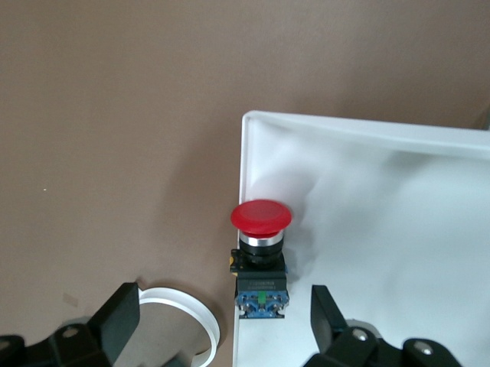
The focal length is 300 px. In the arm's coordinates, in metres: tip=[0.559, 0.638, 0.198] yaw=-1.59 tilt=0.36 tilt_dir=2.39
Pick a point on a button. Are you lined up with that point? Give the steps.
Button: at (260, 260)
Spot straight below the gripper: (243, 255)
Offset right in the picture: about 0.012 m
Offset up in the picture: about -0.001 m
Picture right, in the arm's axes = (cos(yaw), sin(yaw)) = (cos(-1.59), sin(-1.59)) = (-0.019, -1.000)
Picture up, in the arm's axes = (-sin(yaw), cos(yaw)) = (1.000, -0.019)
Move = offset right * picture right + offset up * picture up = 0.012 * (-0.019, -1.000) + (-0.001) * (1.000, -0.019) = (-0.001, -0.012) m
New position = tip + move = (0.559, 0.638) + (-0.001, -0.012) = (0.558, 0.626) m
Distance to move = sqrt((-0.001)^2 + (-0.012)^2) = 0.012 m
Lined up (within 0.02 m)? 0.012 < 0.02, so yes
